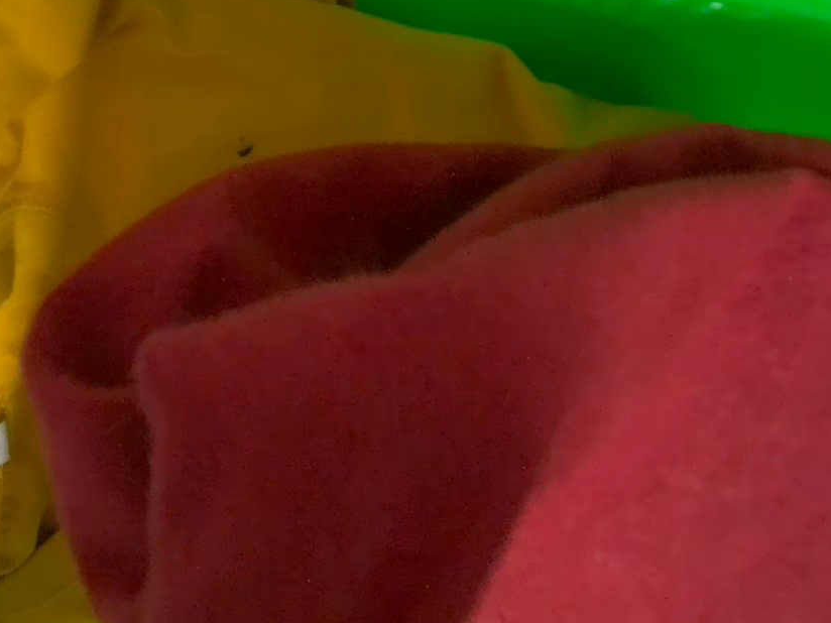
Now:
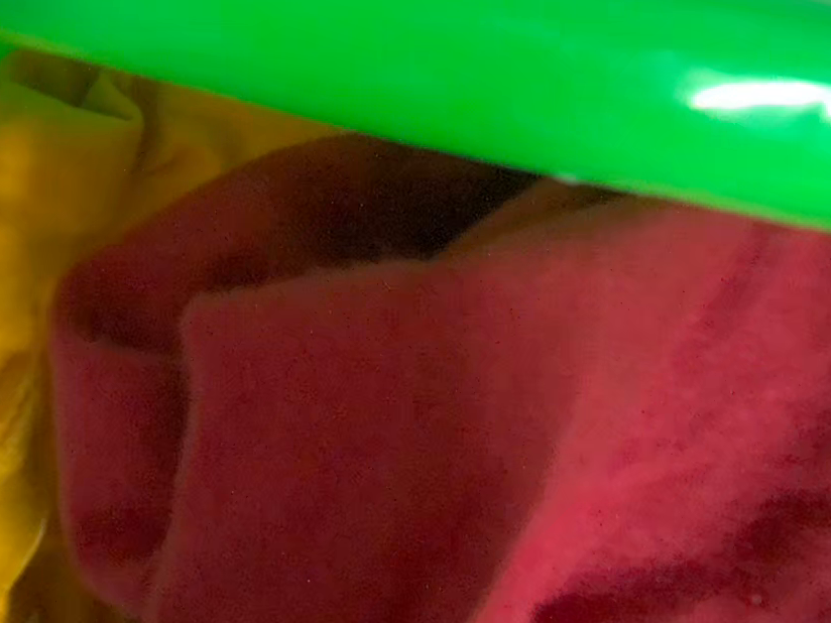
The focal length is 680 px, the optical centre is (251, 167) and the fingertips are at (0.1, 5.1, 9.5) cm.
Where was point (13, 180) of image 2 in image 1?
[5, 10]
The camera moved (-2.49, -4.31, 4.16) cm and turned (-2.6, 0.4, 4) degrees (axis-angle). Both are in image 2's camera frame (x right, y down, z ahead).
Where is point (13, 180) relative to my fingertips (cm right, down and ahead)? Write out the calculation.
Same point in image 1: (5, 10)
Lens distortion: small, but non-square pixels can throw off triangulation
Depth ≈ 11.7 cm
Right of the camera = (x - centre x) * depth / focal length = (13 - 251) * 11.7 / 680 = -4.1 cm
Down from the camera = (y - centre y) * depth / focal length = (180 - 167) * 11.7 / 680 = 0.2 cm
From the fingertips = (right, down, depth) - fingertips = (-4.1, 0.2, 11.7) - (0.1, 5.1, 9.5) = (-4.2, -4.9, 2.2) cm
Between the fingers? no
